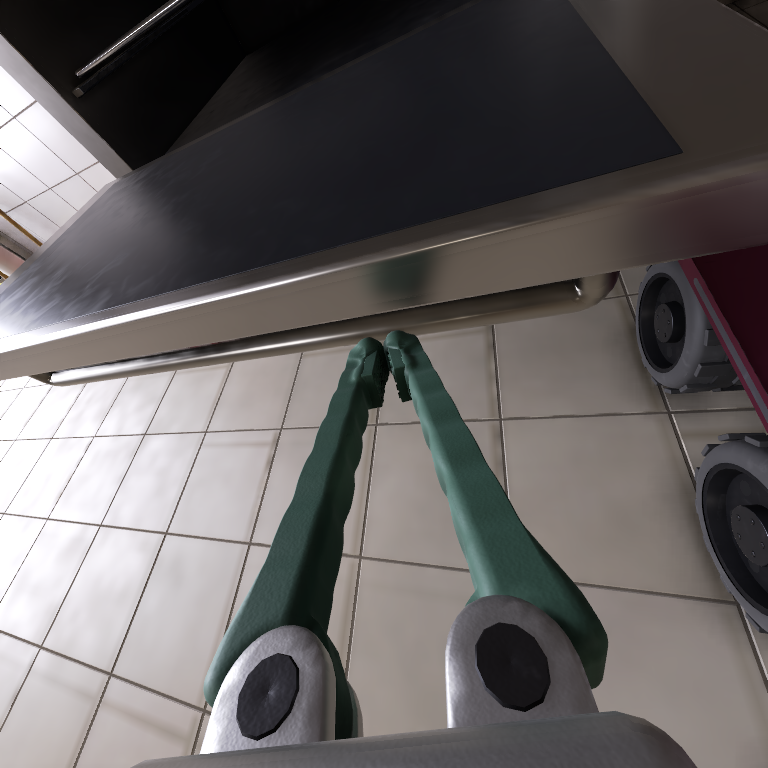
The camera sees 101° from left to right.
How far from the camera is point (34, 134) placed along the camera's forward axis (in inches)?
46.36

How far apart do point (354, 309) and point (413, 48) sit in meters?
0.31

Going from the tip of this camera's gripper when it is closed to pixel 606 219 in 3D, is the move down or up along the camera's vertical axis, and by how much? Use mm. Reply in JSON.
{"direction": "up", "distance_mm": 48}

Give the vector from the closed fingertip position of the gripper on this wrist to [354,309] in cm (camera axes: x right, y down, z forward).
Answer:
(-1.8, -2.7, 0.6)

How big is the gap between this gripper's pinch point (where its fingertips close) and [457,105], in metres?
0.17

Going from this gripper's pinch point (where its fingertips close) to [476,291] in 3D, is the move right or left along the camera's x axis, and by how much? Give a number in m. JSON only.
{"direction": "right", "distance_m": 0.045}

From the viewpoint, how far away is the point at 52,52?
46.0 centimetres

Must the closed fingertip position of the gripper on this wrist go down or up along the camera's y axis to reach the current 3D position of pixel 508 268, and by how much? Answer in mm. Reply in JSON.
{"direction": "up", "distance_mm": 38}

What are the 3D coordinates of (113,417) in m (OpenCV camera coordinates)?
(-0.717, 0.089, 0.834)

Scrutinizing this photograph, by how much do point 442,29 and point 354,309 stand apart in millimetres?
327

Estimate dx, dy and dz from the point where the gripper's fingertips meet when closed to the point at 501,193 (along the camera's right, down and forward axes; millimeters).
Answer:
(49, -68, -37)

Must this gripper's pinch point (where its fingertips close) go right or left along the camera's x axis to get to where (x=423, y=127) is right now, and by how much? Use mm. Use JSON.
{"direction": "right", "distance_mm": 24}

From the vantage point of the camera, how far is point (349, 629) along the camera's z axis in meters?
0.41

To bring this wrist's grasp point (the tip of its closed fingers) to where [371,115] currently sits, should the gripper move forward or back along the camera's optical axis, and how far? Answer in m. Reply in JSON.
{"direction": "forward", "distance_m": 0.072}

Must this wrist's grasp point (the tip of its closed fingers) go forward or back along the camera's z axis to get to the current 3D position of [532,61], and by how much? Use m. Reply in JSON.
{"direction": "forward", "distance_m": 0.021}

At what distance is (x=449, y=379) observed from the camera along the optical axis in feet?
1.74

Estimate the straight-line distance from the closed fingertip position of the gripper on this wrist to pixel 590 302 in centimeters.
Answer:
13.1

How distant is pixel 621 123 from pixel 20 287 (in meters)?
0.56

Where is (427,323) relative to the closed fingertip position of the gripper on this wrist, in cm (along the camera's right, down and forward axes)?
(3.0, -2.9, 5.4)

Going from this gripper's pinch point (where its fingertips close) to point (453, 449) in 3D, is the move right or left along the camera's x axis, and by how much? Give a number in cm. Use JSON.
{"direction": "right", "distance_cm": 1.7}
